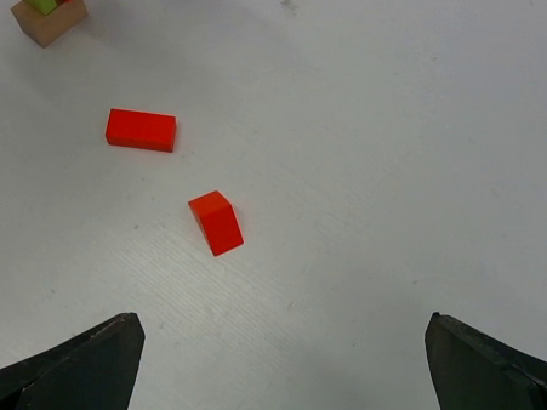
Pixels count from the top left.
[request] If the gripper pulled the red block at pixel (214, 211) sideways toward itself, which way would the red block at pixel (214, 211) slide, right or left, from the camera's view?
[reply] right
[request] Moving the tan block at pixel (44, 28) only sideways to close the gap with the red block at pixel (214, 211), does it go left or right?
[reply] right
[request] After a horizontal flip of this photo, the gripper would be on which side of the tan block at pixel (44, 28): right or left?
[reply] left
